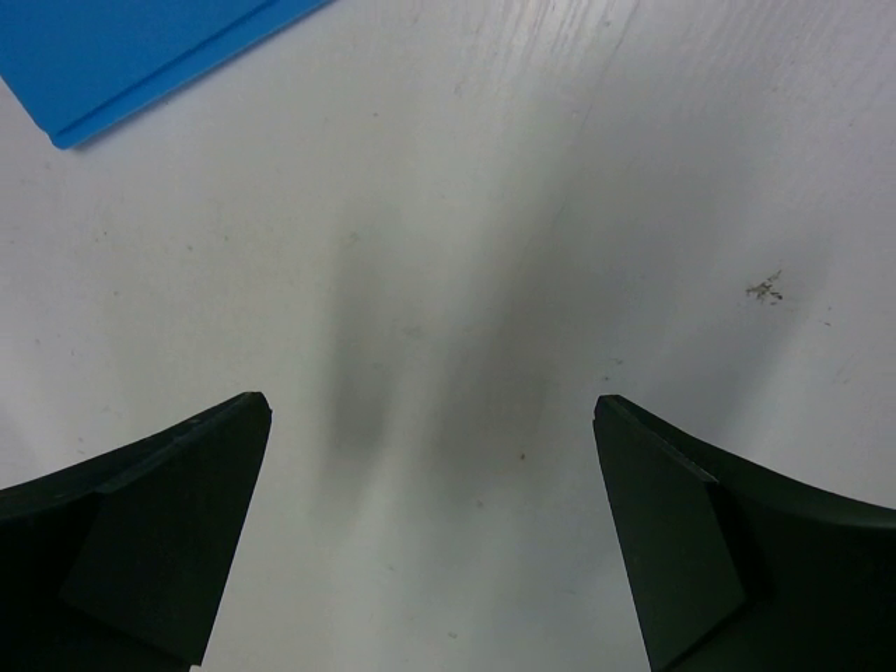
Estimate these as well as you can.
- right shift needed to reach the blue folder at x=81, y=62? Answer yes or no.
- No.
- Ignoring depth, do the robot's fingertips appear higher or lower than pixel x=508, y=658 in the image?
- Higher.
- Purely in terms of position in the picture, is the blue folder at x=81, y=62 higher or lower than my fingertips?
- Higher.
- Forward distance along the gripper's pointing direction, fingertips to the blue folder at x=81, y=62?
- 9.6cm.
